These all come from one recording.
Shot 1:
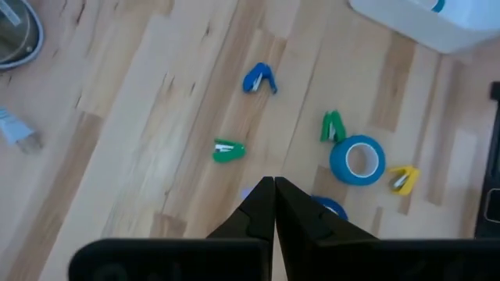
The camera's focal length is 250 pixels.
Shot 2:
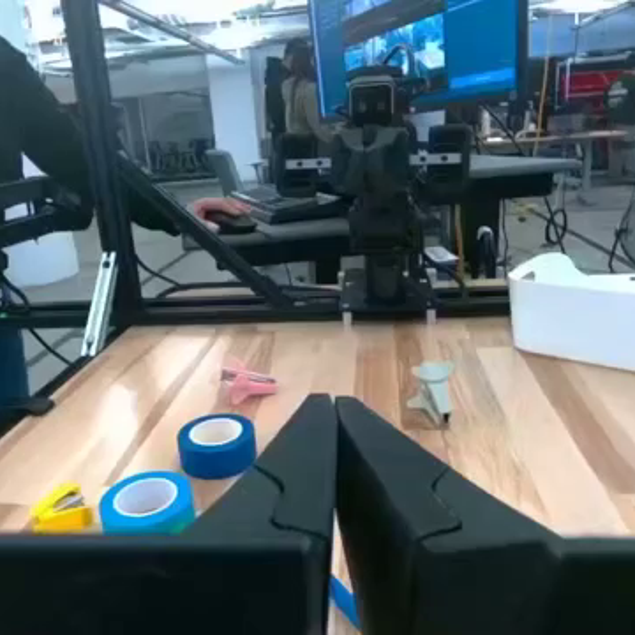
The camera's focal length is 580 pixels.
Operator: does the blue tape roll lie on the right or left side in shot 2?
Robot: Left.
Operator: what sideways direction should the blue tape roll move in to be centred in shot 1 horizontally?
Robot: Left.
